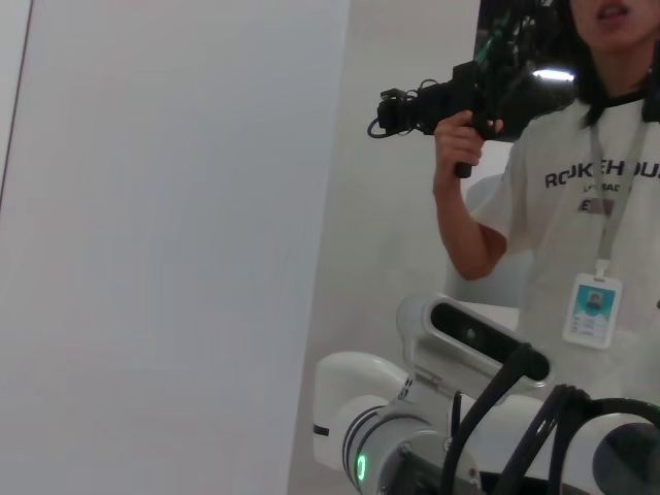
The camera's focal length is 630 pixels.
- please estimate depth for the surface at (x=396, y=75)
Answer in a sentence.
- From the viewpoint of this photo, the surface at (x=396, y=75) is 161.7 centimetres away.
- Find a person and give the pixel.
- (x=578, y=197)
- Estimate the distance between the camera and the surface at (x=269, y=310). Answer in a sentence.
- Relative to the camera, the surface at (x=269, y=310) sits at a depth of 78.6 centimetres.
